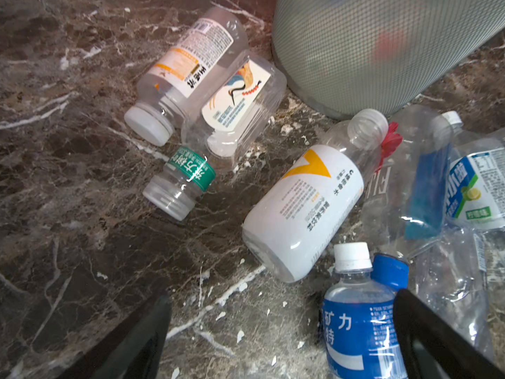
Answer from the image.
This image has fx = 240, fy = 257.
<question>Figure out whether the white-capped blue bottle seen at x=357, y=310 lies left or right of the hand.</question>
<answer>right</answer>
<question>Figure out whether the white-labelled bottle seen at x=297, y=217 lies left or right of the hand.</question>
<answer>right</answer>
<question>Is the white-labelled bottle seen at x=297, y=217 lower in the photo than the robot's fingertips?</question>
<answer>no</answer>
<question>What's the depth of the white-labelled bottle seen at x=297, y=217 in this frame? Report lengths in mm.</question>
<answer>~179 millimeters</answer>
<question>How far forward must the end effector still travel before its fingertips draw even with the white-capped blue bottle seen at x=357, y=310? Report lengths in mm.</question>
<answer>~50 millimeters</answer>
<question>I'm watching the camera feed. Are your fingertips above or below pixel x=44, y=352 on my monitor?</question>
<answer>above</answer>
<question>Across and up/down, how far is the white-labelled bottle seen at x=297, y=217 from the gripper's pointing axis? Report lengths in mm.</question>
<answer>right by 15 millimeters; down by 24 millimeters</answer>
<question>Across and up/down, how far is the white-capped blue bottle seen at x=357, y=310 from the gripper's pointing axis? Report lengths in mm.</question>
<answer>right by 60 millimeters; down by 80 millimeters</answer>
